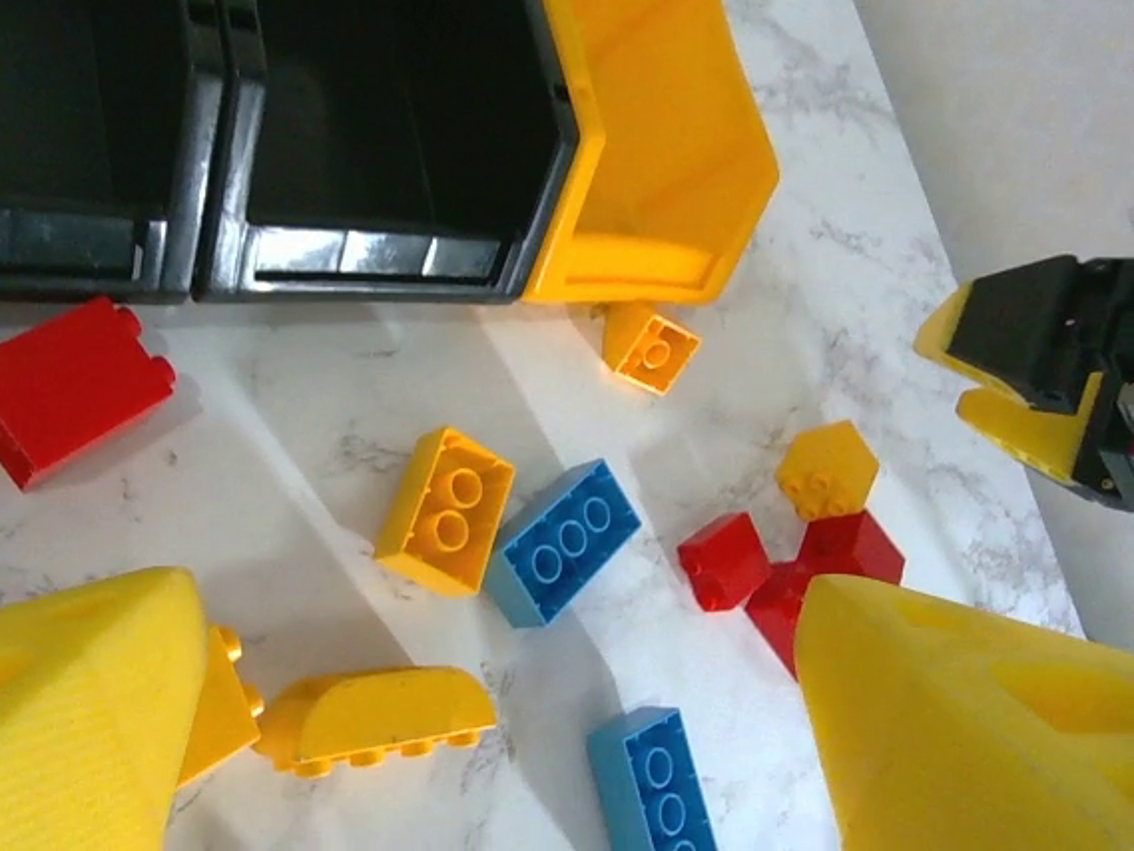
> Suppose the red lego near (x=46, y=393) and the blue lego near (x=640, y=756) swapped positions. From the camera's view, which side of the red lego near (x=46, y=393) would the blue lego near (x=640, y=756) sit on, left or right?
left
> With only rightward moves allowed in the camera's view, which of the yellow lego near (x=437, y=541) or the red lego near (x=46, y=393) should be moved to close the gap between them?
the red lego
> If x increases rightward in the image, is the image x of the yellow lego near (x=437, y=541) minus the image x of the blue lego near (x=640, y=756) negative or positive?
negative
